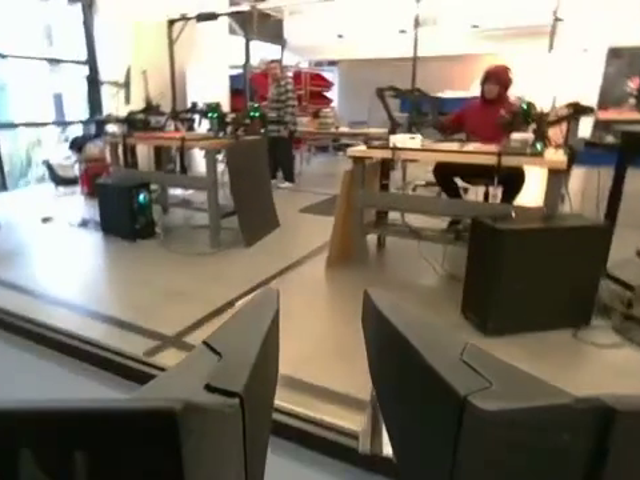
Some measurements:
Query: Report the depth value at the spot at pixel 218,303. [feet] Answer in JSON.
Result: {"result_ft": 8.7}
Query: the spot at pixel 207,116 or the spot at pixel 390,260 nearer to camera
Answer in JSON.
Result: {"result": "spot at pixel 390,260"}
Query: Of the two, the spot at pixel 614,56 and the spot at pixel 458,72, which one is farther back? Answer in JSON.
Result: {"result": "spot at pixel 458,72"}
Query: Check which of the spot at pixel 554,32 and the spot at pixel 359,219 is farther from the camera. Answer in JSON.
Result: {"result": "spot at pixel 554,32"}
Query: Measure how far the spot at pixel 207,116 and the spot at pixel 218,303 are from each other. [feet] Answer in JSON.
Result: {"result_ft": 6.7}
